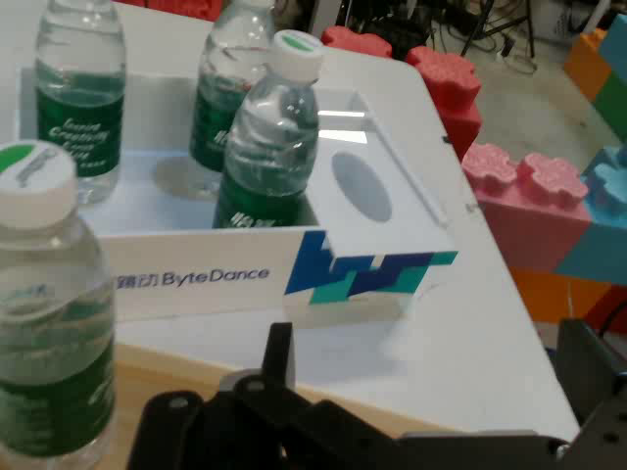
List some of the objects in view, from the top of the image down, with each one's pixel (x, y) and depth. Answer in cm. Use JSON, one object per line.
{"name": "black tripod", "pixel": [478, 32], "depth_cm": 238.4}
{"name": "red toy block", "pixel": [339, 36], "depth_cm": 95.3}
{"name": "clear plastic water bottle", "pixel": [234, 57], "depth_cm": 43.1}
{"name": "clear plastic water bottle", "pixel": [80, 59], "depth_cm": 38.9}
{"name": "orange toy block", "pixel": [585, 66], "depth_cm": 237.4}
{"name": "pink toy block", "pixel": [452, 83], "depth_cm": 94.2}
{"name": "red toy block", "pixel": [462, 128], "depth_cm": 97.9}
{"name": "clear plastic water bottle", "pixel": [270, 153], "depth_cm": 36.8}
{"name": "pink toy block", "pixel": [535, 210], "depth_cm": 111.3}
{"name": "white box", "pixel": [370, 229], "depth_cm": 42.3}
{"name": "blue toy block", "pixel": [600, 255], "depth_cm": 119.5}
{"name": "orange toy block", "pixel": [549, 298], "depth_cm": 129.9}
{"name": "clear plastic water bottle", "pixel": [57, 308], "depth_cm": 23.2}
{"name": "wooden board", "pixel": [142, 375], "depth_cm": 38.1}

